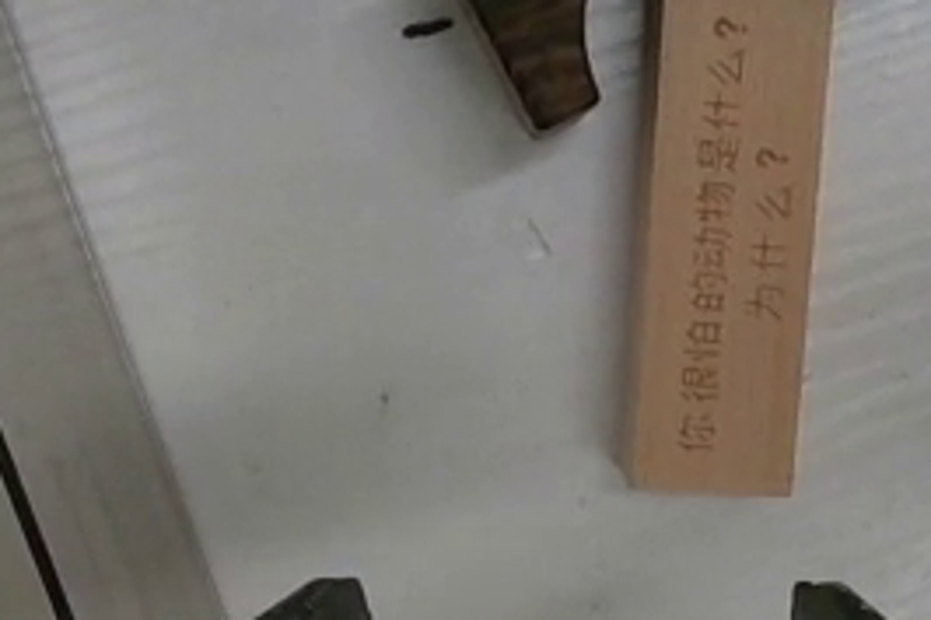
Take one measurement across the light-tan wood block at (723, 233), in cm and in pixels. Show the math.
True span ~ 2.5 cm
Edge pixels: (641, 229), (812, 239)
Span in the image = sqrt((812 - 641)**2 + (239 - 229)**2) = 171 px
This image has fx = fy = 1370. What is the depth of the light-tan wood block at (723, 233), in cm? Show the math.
Depth = focal length * true span / span in the image = 1370 * 2.5 / 171 = 20.0 cm
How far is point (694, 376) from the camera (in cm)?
20.0
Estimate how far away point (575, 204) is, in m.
0.208
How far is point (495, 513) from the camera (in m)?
0.215
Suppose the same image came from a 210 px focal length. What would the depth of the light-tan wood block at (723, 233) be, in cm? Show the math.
Depth = focal length * true span / span in the image = 210 * 2.5 / 171 = 3.1 cm
